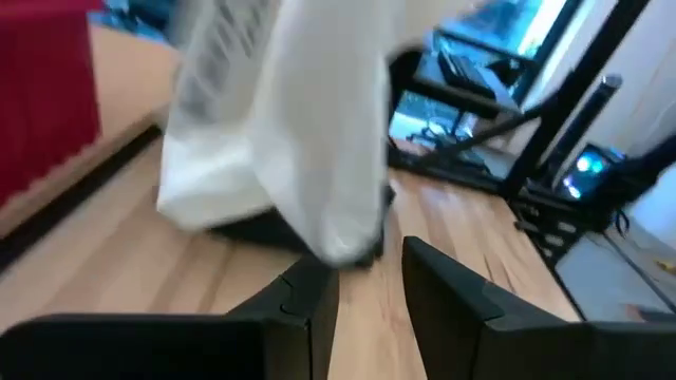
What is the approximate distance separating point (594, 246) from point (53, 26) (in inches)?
111.81

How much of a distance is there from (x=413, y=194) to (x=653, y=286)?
230.6 cm

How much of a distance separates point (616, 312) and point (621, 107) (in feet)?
5.85

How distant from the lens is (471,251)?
1.908ft

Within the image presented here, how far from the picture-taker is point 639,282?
80.94 inches

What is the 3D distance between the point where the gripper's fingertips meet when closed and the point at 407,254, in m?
0.01

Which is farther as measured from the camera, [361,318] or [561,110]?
[561,110]

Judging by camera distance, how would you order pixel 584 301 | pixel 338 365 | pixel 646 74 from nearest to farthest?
pixel 338 365 < pixel 584 301 < pixel 646 74

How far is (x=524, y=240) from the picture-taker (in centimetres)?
65.9

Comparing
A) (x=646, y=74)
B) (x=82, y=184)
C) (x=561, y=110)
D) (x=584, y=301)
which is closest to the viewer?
(x=82, y=184)

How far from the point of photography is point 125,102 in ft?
2.14

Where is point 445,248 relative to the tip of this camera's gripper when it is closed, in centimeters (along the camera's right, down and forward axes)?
(16.3, 7.2, 45.9)

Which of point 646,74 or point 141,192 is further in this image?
point 646,74

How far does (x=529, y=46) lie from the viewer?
316.9 centimetres

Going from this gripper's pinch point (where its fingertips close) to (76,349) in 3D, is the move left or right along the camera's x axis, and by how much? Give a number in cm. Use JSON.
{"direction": "left", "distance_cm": 3.7}

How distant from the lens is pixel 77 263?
0.36 m

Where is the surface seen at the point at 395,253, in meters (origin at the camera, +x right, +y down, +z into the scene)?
(0.083, 0.092, 0.521)

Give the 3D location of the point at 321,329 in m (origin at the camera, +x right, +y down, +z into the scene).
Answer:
(-0.004, 0.028, 0.070)

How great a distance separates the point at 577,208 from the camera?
0.81m

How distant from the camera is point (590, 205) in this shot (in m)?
0.81

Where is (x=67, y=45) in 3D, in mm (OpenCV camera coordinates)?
(-332, -179, 410)

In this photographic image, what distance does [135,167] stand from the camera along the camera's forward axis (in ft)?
1.70

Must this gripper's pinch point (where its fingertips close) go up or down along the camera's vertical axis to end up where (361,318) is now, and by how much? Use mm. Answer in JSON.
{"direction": "down", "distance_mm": 130}

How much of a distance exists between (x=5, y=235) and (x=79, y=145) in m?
0.18

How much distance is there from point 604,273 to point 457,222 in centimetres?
199.1

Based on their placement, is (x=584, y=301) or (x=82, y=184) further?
(x=584, y=301)

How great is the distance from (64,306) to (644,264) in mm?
3029
